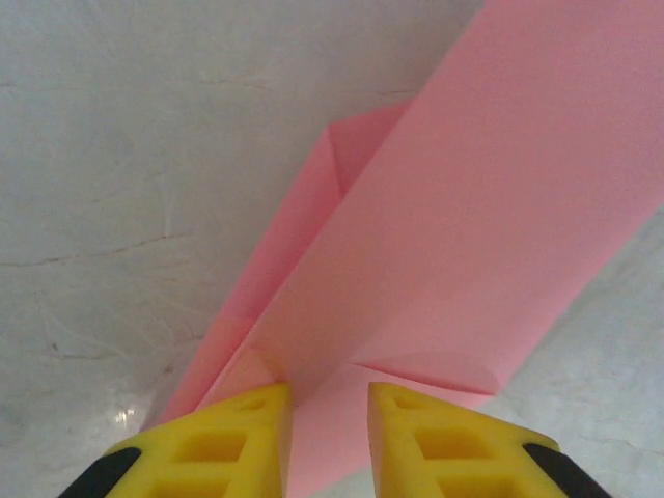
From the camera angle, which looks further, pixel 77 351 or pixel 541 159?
pixel 541 159

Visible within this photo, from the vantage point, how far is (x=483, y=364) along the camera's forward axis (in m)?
0.130

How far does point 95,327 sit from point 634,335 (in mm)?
178

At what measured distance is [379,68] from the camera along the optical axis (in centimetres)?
9.8

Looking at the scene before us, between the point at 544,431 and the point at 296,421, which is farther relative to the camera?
the point at 544,431

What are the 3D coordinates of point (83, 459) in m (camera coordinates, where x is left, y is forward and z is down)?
(0.059, 0.098, 0.051)

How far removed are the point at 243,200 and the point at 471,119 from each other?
6.4 centimetres

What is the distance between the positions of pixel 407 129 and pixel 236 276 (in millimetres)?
57

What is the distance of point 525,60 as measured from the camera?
0.108 metres

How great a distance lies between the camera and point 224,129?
0.091 m

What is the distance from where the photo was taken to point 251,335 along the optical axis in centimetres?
10.4

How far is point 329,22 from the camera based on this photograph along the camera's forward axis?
92 mm

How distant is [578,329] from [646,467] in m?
0.088

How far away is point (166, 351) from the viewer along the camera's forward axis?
98 mm

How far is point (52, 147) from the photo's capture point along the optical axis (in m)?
0.081

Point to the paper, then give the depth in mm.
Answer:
[467,208], 113 mm

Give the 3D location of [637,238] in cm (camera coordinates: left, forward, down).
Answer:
(-10.7, 13.9, -0.4)

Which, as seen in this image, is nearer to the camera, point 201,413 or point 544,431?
point 201,413
